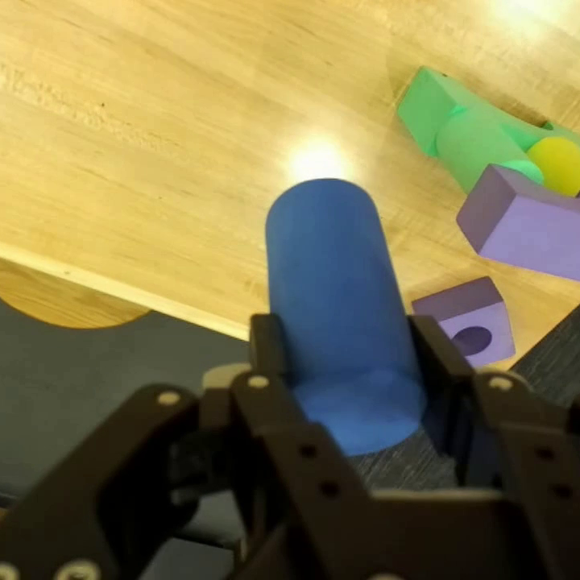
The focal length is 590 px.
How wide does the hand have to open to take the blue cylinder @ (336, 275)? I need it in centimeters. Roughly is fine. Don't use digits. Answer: four centimetres
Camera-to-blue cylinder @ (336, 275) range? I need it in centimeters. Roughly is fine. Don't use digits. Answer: sixteen centimetres
